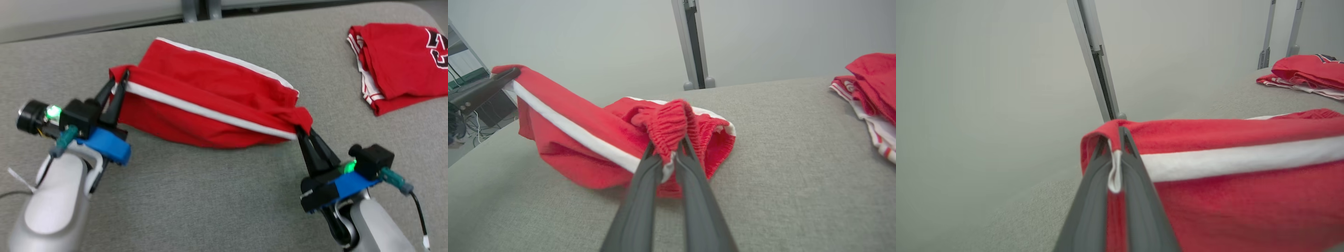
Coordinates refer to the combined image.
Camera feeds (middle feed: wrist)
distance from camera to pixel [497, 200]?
9.1 inches.
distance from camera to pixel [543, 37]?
27.8 inches.
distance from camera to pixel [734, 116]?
9.8 inches.
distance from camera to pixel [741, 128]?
8.8 inches.
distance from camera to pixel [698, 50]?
25.4 inches.
